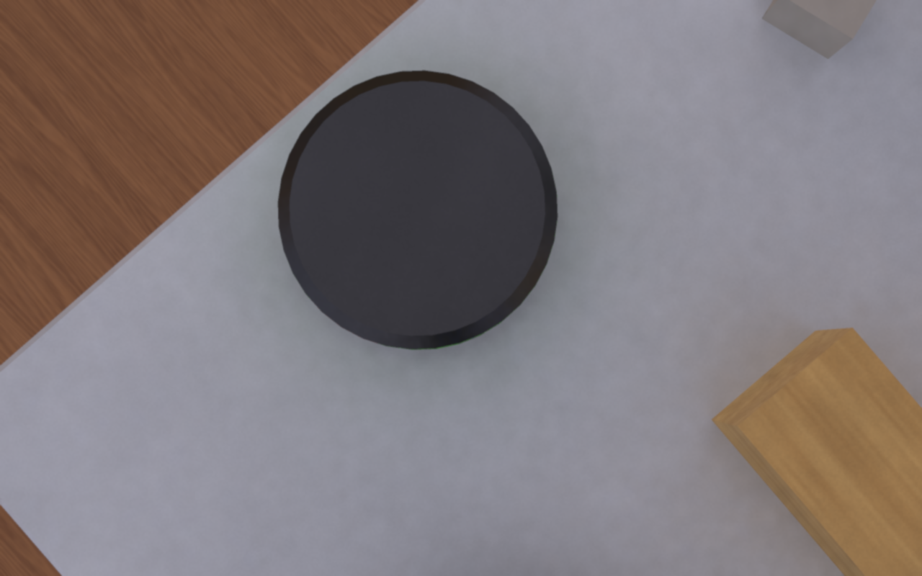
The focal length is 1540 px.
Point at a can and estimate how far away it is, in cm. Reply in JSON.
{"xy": [417, 209], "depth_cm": 46.2}
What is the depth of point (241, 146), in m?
1.307
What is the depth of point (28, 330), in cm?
130.0
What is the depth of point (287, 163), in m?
0.466
